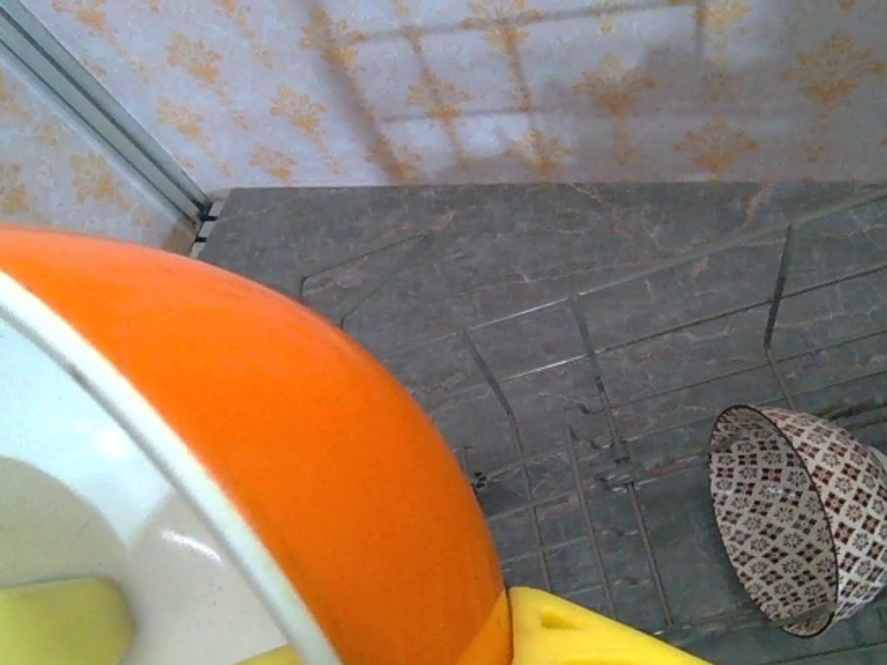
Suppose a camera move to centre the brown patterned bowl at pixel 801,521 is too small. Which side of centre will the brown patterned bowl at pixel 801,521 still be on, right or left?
Right.
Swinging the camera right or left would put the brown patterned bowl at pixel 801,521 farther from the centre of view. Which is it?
Left.
